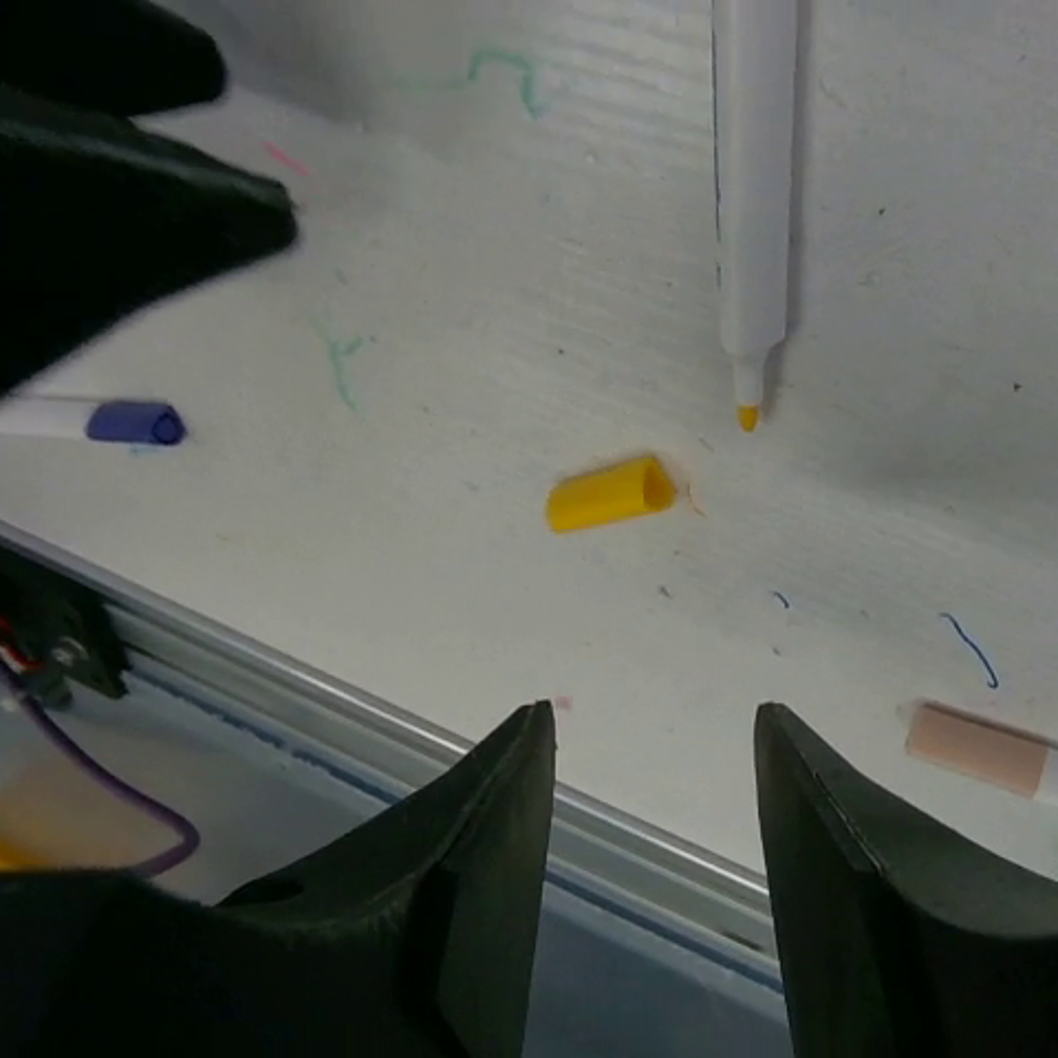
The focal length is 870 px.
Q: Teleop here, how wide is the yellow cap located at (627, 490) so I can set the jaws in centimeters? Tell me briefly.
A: The yellow cap located at (627, 490): about 1.2 centimetres.
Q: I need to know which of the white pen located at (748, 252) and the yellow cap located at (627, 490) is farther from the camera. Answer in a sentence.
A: The yellow cap is the more distant one.
